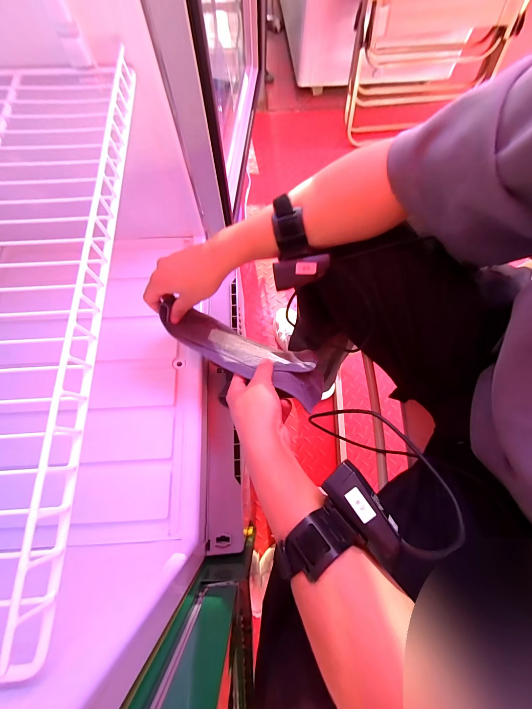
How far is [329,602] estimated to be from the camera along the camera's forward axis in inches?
7.64

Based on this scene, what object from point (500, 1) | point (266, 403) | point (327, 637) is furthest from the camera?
point (500, 1)

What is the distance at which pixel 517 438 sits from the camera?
0.823ft

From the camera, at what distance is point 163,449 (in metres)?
0.433

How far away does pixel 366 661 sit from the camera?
0.572ft

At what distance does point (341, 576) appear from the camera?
202mm

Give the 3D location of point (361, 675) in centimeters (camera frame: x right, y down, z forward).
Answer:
(5.9, 19.7, 17.3)

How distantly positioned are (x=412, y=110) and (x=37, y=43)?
142.1 centimetres

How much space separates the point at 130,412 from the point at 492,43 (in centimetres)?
168.1

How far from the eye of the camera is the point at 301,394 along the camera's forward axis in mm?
355

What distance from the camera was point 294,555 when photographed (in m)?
0.219

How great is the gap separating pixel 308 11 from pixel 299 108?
276 mm

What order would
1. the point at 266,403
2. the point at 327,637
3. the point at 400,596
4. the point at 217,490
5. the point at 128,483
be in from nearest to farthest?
the point at 327,637 < the point at 400,596 < the point at 266,403 < the point at 128,483 < the point at 217,490

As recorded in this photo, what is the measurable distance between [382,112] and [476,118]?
1.279 m

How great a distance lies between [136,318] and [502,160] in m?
0.512

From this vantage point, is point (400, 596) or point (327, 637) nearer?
point (327, 637)

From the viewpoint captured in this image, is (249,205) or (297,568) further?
(249,205)

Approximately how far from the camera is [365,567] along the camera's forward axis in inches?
8.49

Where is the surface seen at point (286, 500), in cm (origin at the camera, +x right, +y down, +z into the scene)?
(1.8, 12.4, 24.0)

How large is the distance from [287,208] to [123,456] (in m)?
0.418

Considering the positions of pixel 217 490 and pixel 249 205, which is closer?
pixel 217 490

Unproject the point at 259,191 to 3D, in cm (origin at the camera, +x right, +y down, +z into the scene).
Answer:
(-2.3, -61.8, 106.7)

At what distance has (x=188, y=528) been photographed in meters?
0.395
